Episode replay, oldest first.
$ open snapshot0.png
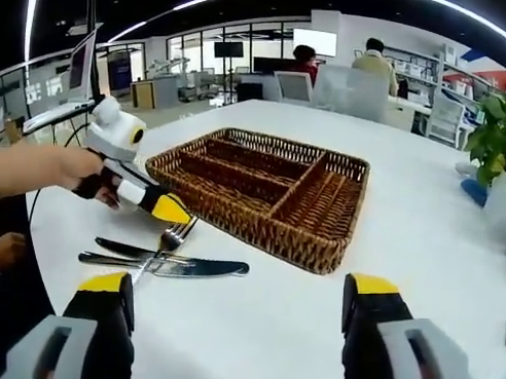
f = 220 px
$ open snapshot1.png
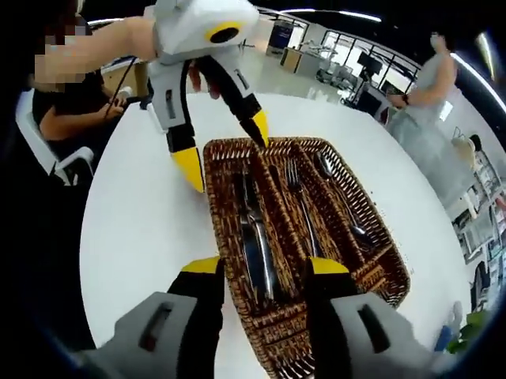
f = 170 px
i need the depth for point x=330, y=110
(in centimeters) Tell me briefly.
Maybe 60.3 cm.
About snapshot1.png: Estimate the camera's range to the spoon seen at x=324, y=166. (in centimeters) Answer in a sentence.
The camera is 32.2 cm from the spoon seen at x=324, y=166.
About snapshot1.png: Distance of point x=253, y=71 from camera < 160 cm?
No.
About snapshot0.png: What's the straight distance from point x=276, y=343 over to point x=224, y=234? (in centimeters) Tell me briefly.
About 16.5 cm, straight-line.
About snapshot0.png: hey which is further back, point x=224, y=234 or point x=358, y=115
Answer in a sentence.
It would be point x=358, y=115.
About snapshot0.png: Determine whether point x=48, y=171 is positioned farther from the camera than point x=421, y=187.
No.
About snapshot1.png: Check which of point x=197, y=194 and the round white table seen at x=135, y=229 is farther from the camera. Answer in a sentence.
Point x=197, y=194 is further away.
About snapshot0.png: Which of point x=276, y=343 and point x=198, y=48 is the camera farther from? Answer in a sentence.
It's point x=198, y=48.
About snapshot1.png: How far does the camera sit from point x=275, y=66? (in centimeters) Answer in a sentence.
It's about 402.1 cm away.
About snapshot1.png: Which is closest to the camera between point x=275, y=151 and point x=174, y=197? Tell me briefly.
Closer: point x=174, y=197
